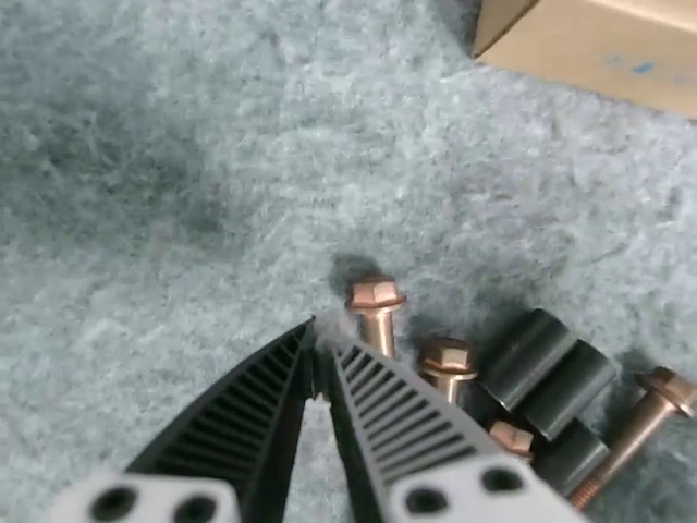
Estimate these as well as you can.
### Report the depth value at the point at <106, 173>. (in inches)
6.2

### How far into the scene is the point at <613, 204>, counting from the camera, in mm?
176

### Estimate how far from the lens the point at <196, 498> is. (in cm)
7.1

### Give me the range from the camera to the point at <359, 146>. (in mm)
165

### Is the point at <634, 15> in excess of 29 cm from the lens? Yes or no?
no

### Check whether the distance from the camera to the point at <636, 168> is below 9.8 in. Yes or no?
yes

